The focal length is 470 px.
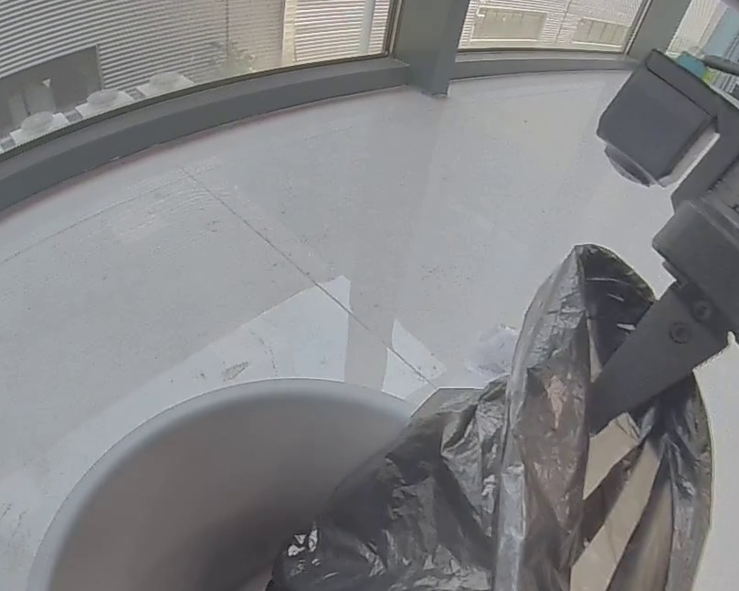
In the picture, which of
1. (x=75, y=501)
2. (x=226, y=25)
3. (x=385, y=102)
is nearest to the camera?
(x=75, y=501)

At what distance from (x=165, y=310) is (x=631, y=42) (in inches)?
89.61

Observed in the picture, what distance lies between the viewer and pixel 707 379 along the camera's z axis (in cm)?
61.4

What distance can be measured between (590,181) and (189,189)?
81.0cm

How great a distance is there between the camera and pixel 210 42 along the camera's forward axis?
35.93 inches

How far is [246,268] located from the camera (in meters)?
0.67

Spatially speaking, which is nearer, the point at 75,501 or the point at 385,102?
the point at 75,501

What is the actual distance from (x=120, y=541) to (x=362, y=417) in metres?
0.13

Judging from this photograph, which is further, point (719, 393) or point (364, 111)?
point (364, 111)

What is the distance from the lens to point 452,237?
0.78 metres

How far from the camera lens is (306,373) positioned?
55.0cm

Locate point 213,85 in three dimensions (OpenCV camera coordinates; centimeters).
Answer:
(-31.7, -43.3, 96.8)

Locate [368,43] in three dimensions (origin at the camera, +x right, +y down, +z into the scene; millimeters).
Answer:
(-16, -624, 1170)

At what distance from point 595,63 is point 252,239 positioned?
1.70m

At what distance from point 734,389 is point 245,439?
2.388ft

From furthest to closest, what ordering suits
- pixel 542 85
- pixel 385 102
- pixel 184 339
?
pixel 542 85 → pixel 385 102 → pixel 184 339

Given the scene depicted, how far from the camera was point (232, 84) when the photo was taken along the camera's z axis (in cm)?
99.1

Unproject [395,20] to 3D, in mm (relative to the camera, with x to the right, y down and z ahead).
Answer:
(46, -679, 1148)

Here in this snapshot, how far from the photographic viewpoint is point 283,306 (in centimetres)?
62.6

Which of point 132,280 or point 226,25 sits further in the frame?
point 226,25

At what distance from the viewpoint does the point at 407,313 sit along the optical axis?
0.64 m

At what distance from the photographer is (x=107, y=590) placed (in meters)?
0.18

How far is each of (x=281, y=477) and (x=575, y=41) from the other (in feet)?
6.56
